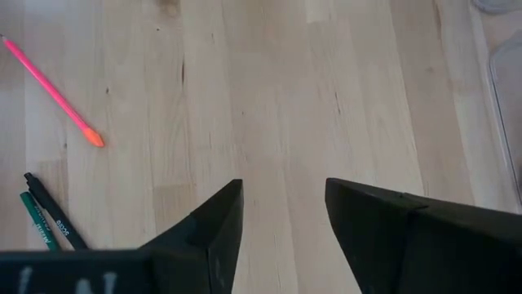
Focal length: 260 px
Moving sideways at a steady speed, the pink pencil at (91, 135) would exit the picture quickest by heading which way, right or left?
Left.
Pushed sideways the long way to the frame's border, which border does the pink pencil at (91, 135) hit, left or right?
Right.
